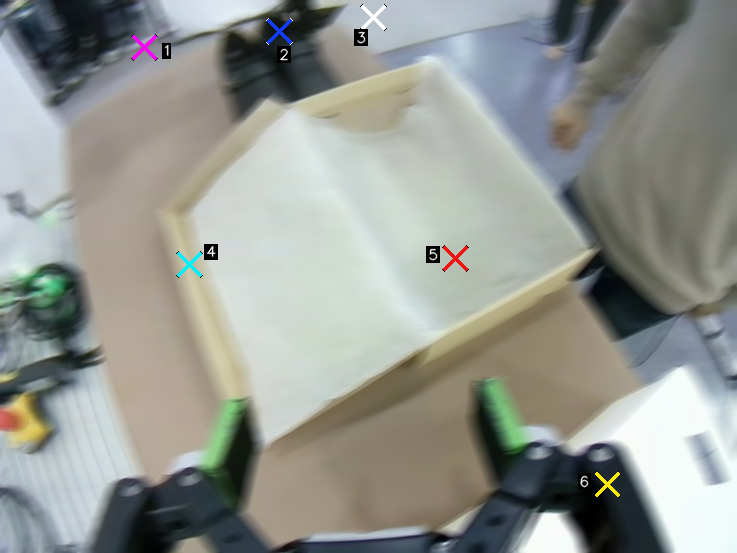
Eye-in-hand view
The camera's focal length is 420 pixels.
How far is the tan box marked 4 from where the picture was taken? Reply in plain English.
Looks like 0.48 metres.
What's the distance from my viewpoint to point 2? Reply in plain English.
Looks like 0.57 metres.
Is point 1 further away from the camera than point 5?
Yes
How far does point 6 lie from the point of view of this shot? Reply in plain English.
Approximately 0.08 metres.
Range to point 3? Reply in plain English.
Roughly 2.17 metres from the viewpoint.
